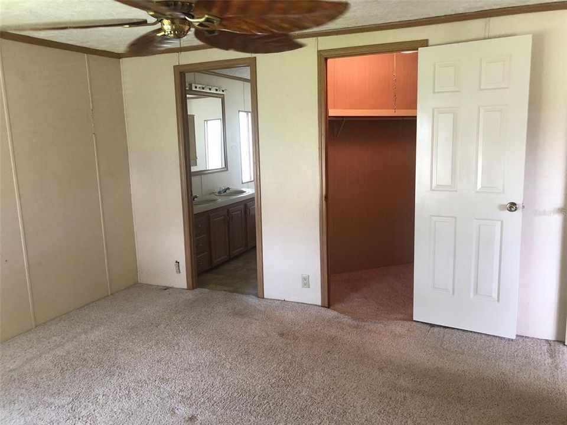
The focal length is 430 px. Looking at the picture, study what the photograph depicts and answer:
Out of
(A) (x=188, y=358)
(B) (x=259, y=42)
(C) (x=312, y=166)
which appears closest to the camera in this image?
(B) (x=259, y=42)

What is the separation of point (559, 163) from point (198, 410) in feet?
9.00

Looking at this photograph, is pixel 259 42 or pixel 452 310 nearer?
pixel 259 42

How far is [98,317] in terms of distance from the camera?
3.61 metres

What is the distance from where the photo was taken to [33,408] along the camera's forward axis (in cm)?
242

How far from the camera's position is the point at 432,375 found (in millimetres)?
2637

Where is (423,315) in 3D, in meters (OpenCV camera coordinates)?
(1.08, 0.79, 3.31)

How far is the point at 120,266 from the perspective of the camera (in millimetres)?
4238

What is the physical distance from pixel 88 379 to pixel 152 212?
1.90 metres

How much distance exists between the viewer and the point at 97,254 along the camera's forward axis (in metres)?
3.98

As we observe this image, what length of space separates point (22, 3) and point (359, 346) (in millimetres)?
2966

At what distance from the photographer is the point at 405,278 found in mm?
4488

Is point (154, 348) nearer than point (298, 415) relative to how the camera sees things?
No

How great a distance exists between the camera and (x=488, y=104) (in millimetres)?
2895

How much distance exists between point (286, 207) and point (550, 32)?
2.25 meters

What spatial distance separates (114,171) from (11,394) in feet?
7.08

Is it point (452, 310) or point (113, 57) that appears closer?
point (452, 310)

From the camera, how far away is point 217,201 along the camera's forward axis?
4957mm

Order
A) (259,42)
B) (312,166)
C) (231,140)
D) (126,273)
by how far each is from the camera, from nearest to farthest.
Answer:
1. (259,42)
2. (312,166)
3. (126,273)
4. (231,140)

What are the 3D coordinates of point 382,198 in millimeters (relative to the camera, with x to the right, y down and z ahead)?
(1094, -153, 4766)

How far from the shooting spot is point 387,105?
439 cm

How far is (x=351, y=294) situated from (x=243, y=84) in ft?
11.3

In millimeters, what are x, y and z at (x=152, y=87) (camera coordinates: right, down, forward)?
(-1238, -1177, 4062)
